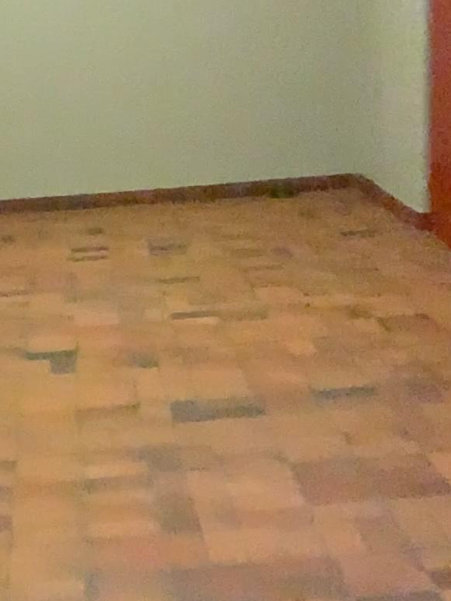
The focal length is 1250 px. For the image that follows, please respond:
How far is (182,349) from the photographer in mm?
4741

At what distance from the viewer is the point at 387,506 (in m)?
3.36

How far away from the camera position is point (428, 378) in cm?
434

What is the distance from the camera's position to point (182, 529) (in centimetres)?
326

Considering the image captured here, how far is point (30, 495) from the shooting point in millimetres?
3500
